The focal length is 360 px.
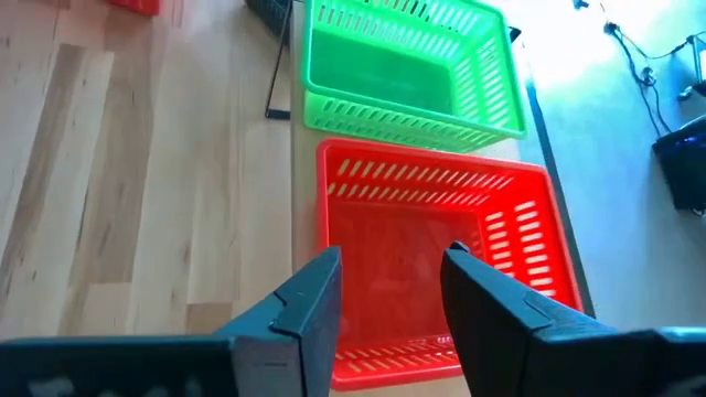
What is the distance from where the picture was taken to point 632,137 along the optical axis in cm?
236.0

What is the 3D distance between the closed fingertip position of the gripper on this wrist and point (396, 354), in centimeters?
12.2

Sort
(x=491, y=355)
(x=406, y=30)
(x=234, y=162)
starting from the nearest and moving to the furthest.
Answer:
(x=491, y=355)
(x=406, y=30)
(x=234, y=162)

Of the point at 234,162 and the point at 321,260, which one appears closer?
the point at 321,260

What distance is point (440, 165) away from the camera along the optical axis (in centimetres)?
21.5

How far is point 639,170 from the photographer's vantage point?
2.25m

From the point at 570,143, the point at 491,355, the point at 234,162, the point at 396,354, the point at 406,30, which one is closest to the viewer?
the point at 491,355

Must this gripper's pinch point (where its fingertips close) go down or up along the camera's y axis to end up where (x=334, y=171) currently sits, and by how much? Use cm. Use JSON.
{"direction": "up", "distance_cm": 3.5}

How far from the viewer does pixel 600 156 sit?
7.031 feet

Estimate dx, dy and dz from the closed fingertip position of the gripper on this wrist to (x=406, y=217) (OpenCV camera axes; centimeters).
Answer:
(2.4, -0.5, 15.1)

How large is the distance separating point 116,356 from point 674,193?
303.7 cm

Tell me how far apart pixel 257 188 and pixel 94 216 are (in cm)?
14.3

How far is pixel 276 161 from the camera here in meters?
0.39

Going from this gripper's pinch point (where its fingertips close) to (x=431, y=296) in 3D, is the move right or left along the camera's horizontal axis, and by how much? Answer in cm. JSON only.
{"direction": "right", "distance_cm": 4.0}

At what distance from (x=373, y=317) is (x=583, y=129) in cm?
242.3

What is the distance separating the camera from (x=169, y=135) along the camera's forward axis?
14.03 inches

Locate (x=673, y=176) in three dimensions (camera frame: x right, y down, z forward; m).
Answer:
(2.018, -0.146, 2.272)

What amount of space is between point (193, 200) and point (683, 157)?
2894 mm

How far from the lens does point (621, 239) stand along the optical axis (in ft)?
6.41

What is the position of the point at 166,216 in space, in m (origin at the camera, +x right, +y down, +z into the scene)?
(-0.180, 0.016, 0.330)

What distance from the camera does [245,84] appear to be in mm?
409

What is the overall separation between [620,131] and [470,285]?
284.3 centimetres

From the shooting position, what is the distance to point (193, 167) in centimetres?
35.5

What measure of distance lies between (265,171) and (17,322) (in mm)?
231

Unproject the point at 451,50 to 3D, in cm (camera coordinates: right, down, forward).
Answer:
(8.3, -13.4, 31.8)

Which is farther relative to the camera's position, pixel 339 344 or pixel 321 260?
pixel 339 344

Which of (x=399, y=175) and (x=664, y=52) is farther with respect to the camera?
(x=664, y=52)
